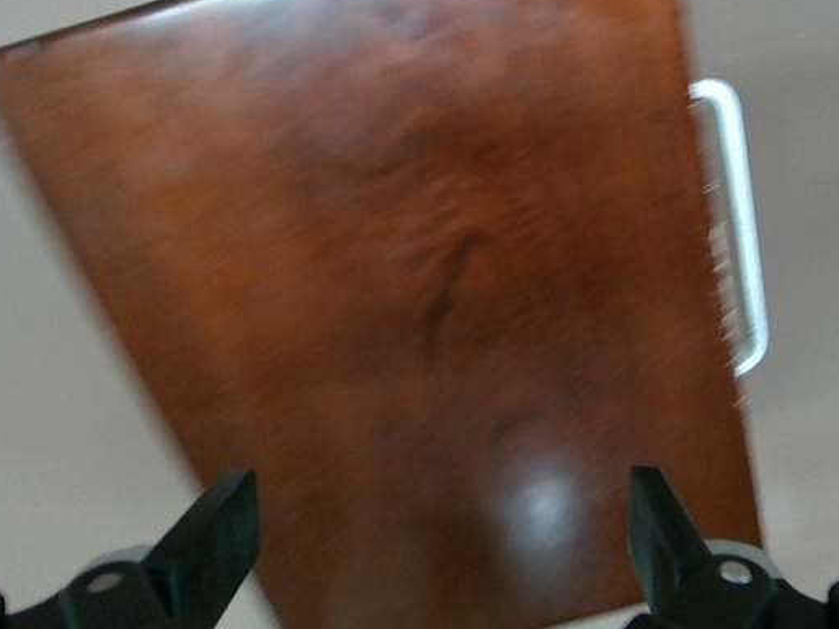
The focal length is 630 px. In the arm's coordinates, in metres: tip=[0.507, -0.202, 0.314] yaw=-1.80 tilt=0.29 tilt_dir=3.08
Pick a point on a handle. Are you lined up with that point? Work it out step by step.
Handle: at (715, 102)
Spot straight below the gripper: (444, 296)
Error right in the image ≈ 0.197 m
Error up in the image ≈ 0.042 m
Image right, in the arm's axes = (cos(yaw), sin(yaw)) = (cos(-1.80), sin(-1.80)) = (-0.227, -0.974)
Image up, in the arm's axes = (-sin(yaw), cos(yaw)) = (0.974, -0.227)
Move = error right · image right + error up · image up = 0.197 · (-0.227, -0.974) + 0.042 · (0.974, -0.227) = (-0.004, -0.201) m
Goal = tip + move = (0.507, -0.202) + (-0.004, -0.201) = (0.503, -0.403) m
Length of the move = √((-0.004)² + (-0.201)²) = 0.201 m
Lined up (within 0.02 m)? 0.201 ≥ 0.02, so no
